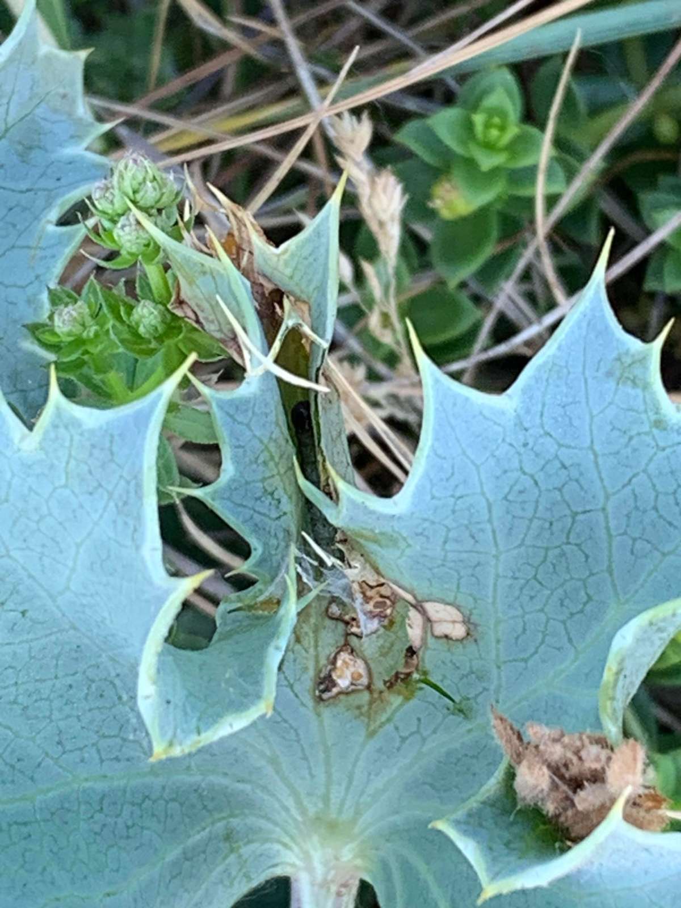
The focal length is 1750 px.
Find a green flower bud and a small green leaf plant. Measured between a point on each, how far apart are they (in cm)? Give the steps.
Green flower bud: pixel (144, 184), depth ≈ 20.7 cm
Small green leaf plant: pixel (475, 171), depth ≈ 27.6 cm
Offset across the image ≈ 4.6 cm
Depth offset = 27.6 − 20.7 = 6.9 cm
Distance = √(offset across the image² + depth offset²) = √(4.6² + 6.9²) = 8.3 cm
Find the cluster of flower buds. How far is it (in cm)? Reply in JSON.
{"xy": [139, 195], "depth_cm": 20.7}
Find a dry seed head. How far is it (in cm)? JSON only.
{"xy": [386, 213], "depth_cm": 26.2}
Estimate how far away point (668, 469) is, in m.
0.201
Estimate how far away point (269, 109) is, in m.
0.300
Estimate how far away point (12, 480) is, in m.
0.195
